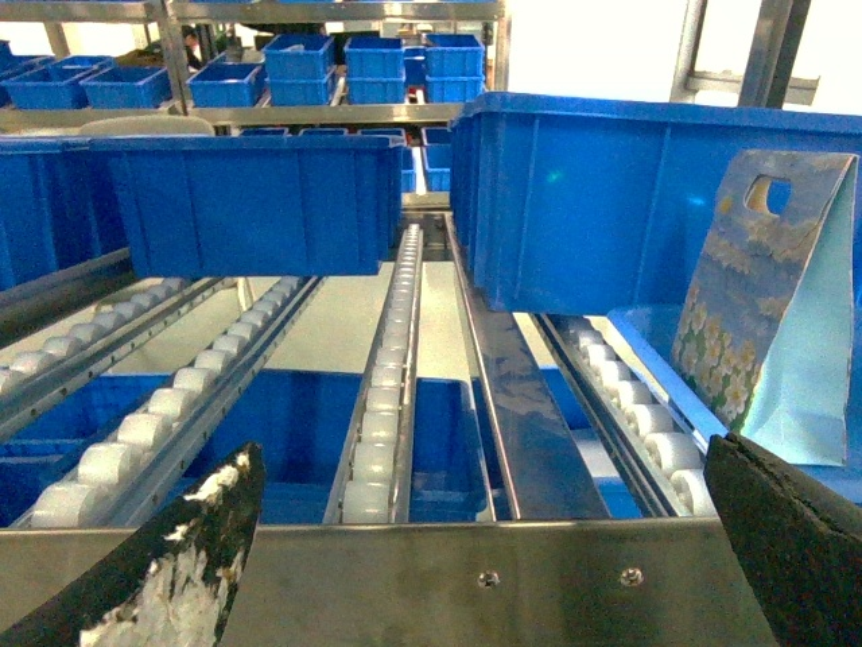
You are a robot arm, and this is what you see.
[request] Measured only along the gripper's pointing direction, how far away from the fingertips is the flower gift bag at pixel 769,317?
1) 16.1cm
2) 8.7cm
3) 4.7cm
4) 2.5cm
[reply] 1)
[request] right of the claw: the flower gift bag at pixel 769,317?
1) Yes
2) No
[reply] 1)
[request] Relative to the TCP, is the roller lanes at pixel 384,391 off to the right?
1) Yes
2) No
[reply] 2)
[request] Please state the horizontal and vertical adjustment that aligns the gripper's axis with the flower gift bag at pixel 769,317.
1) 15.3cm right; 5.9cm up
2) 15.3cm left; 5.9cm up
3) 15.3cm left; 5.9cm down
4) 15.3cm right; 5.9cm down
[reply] 4)
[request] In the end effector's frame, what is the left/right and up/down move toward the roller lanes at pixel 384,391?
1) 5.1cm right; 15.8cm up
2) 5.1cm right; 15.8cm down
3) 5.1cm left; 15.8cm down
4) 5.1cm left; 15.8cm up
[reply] 3)
